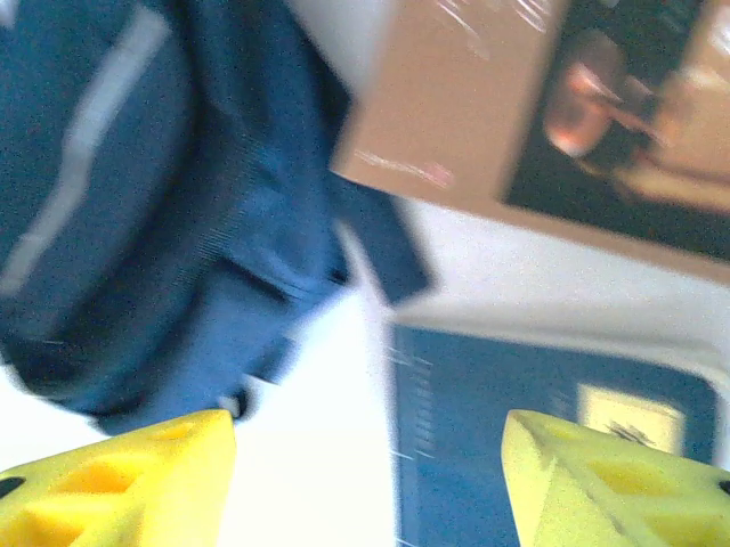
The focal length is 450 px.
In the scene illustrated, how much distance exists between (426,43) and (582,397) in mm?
149

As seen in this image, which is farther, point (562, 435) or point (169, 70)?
point (169, 70)

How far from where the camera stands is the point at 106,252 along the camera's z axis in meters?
0.22

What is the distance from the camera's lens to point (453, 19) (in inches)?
6.60

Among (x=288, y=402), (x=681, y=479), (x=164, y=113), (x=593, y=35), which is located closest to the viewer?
(x=681, y=479)

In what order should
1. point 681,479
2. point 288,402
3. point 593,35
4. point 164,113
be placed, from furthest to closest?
point 288,402 > point 164,113 > point 593,35 > point 681,479

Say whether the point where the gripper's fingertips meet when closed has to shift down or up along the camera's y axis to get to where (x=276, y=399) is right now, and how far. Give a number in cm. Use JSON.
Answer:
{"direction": "down", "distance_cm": 4.2}

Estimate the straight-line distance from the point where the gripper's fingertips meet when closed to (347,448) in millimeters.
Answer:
166

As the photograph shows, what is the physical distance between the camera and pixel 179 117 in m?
0.19

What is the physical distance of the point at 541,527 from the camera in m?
0.07

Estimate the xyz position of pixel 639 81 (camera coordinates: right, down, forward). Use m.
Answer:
(0.090, -0.063, 0.145)

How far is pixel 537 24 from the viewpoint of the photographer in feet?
0.51

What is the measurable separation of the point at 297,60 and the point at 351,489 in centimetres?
22.1

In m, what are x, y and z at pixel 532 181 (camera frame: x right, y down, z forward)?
(0.061, -0.033, 0.161)

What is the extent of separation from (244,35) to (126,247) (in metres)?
0.11

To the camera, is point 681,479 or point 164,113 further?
point 164,113

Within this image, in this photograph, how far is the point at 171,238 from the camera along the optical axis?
197mm

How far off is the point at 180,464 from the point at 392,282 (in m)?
0.15

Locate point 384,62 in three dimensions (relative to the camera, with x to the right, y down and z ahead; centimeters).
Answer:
(0.9, -8.5, 17.9)

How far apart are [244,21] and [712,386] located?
21.9 cm

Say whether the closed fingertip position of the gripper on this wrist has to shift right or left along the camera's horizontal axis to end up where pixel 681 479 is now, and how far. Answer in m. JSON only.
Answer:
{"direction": "right", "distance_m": 0.045}

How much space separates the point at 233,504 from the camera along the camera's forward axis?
0.30m

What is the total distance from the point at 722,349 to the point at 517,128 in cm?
10.7

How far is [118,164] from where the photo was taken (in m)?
0.21

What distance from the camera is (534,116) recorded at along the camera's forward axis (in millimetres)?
160

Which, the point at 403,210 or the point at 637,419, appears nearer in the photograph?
the point at 637,419

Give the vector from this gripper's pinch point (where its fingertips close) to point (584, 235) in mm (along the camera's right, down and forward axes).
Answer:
(76, -47, 62)
